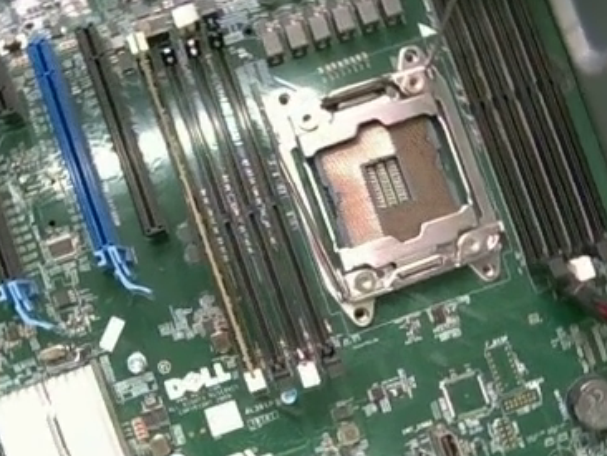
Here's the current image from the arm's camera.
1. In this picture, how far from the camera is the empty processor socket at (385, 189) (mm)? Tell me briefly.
Roughly 274 mm.
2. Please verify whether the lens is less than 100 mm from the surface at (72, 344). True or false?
false
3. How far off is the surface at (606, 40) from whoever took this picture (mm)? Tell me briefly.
About 270 mm from the camera.
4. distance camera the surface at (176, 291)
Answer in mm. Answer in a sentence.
The camera is 264 mm from the surface at (176, 291).
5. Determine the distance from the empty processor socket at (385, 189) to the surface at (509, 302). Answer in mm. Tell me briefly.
70 mm
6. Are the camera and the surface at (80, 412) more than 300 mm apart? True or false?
false
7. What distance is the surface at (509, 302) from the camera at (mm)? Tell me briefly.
Close to 273 mm.
